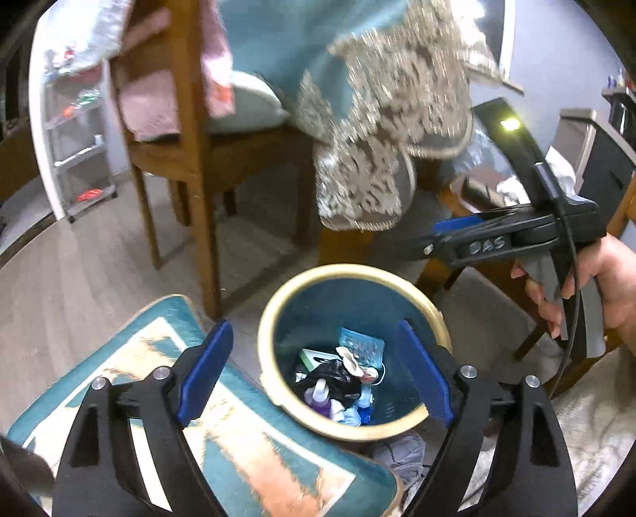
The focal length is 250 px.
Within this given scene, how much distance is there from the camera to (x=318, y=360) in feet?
1.47

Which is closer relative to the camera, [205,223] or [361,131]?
[361,131]

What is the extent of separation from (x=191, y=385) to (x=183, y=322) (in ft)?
0.92

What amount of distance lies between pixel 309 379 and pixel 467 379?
14.50 inches

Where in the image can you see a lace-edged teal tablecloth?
[378,131]

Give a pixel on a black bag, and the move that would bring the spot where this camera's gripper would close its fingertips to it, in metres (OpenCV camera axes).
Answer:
[329, 377], offset (0.024, 0.163, 0.250)

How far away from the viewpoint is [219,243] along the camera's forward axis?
0.80 m

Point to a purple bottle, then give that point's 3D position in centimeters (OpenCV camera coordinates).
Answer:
(318,400), at (0.4, 21.8, 33.7)

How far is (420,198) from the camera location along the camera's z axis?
1.28m

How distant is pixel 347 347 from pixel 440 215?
101.0 cm

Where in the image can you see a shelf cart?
(80,139)

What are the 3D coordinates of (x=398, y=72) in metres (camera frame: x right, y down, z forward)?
(0.102, -0.231, 0.222)

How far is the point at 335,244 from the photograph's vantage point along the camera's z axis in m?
0.46

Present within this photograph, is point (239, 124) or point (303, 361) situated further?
point (303, 361)

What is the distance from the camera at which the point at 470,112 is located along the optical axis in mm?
193

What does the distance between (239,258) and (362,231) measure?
18.88 inches

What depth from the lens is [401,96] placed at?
0.24 meters

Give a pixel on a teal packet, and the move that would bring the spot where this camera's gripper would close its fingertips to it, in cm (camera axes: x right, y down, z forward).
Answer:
(359, 341), offset (8.6, 12.4, 32.4)

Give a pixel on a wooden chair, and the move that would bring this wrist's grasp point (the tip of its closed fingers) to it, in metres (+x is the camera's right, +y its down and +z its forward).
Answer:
(190, 158), offset (-0.195, -0.193, 0.194)

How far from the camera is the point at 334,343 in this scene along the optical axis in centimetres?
48.9

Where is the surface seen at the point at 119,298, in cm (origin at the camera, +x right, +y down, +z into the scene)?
(-60.3, 11.7, 56.7)

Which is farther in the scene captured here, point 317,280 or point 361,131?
point 317,280

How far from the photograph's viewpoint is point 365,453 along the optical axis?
334 mm
